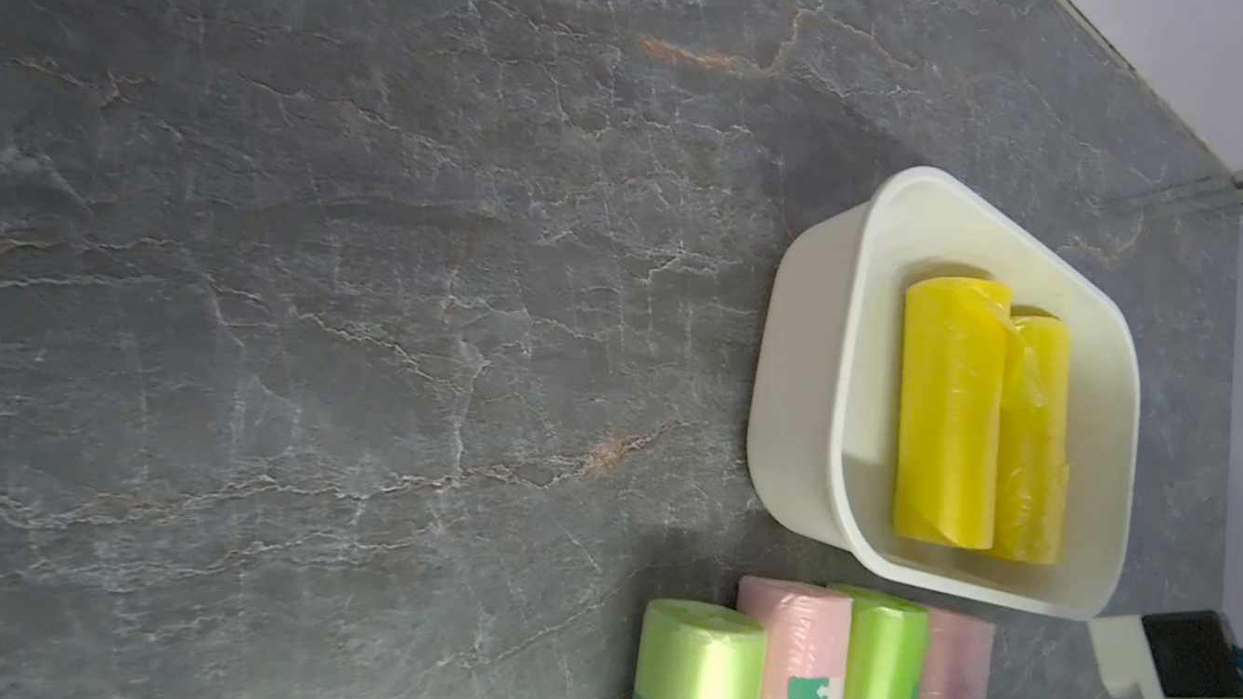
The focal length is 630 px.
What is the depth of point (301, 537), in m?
0.203
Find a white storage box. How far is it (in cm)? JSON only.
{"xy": [822, 443], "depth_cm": 24.3}
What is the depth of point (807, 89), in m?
0.322
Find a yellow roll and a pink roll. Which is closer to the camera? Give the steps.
Yellow roll: at (958, 339), depth: about 31.9 cm
Pink roll: at (803, 614), depth: about 25.8 cm
Comparison: 25.8 < 31.9
Closer: pink roll
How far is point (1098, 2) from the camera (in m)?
0.495
